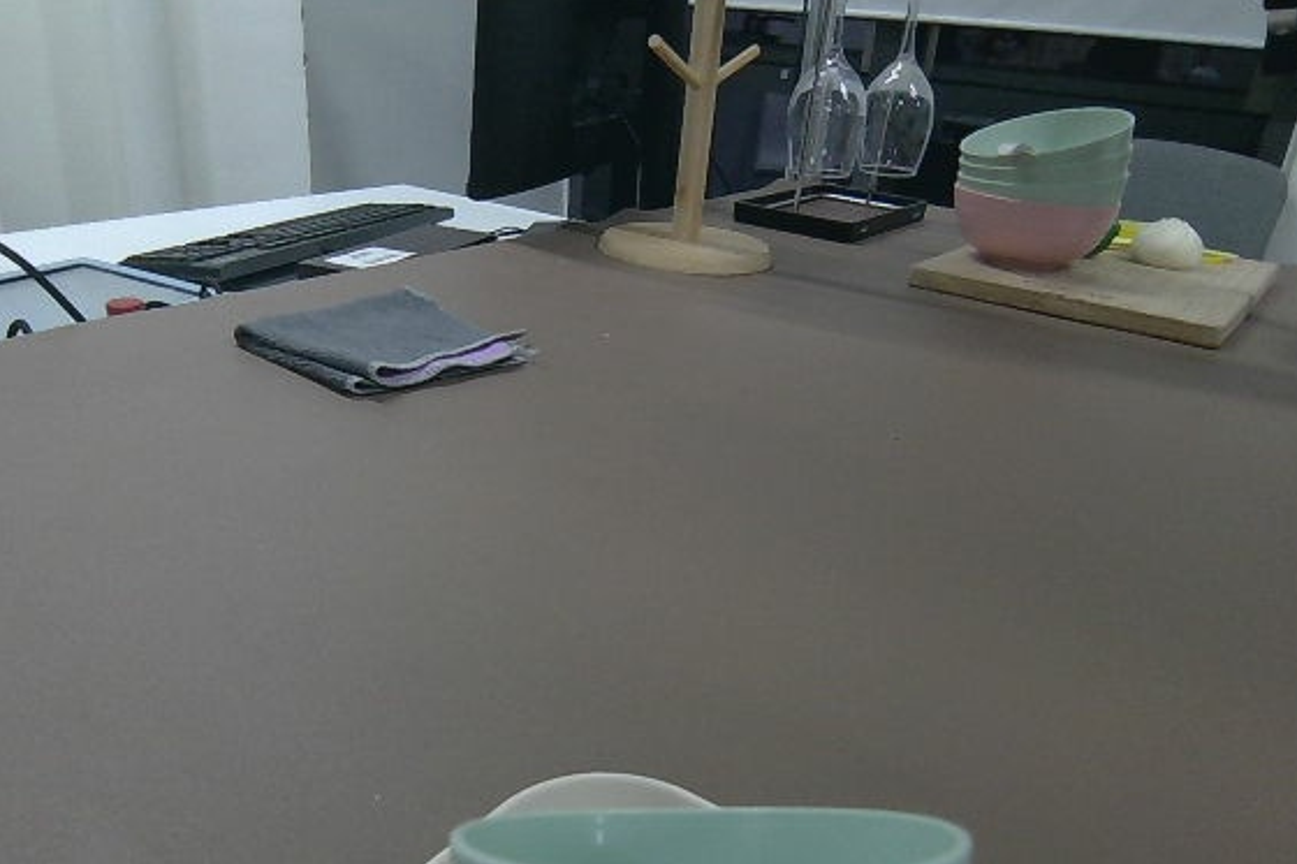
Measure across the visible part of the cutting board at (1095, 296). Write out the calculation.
Actual size ≈ 25.4 cm
Edges: (924, 288), (1255, 304)
Size in the image = sqrt((1255 - 924)^2 + (304 - 288)^2) = 331 px
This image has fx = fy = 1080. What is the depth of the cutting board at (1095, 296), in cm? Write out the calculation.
Depth = focal length * actual size / size in the image = 1080 * 25.4 / 331 = 82.9 cm
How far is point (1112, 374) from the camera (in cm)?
69.8
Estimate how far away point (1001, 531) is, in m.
0.46
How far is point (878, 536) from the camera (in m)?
0.45
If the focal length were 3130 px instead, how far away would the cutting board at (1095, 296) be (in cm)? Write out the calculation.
Depth = focal length * actual size / size in the image = 3130 * 25.4 / 331 = 240.2 cm
